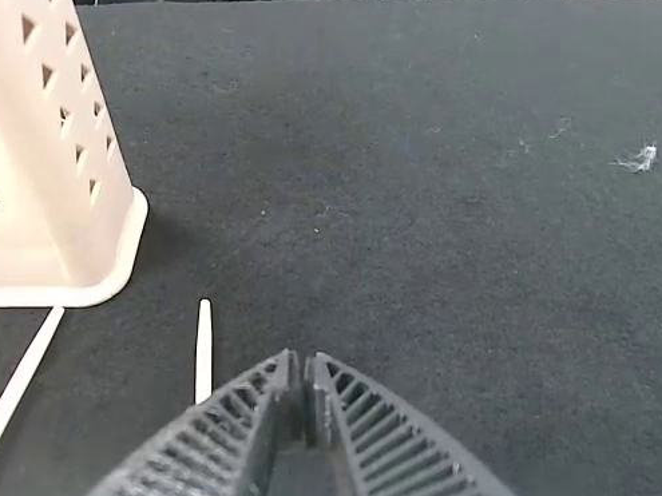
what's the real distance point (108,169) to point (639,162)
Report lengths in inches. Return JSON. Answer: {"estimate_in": 9.1}
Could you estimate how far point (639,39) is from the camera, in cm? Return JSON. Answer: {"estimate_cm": 34.2}
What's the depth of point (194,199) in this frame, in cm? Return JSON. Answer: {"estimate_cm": 27.4}
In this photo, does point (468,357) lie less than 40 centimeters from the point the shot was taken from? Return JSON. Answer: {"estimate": true}
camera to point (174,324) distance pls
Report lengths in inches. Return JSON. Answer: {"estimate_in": 9.2}
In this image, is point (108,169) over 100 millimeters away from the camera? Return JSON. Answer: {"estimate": true}
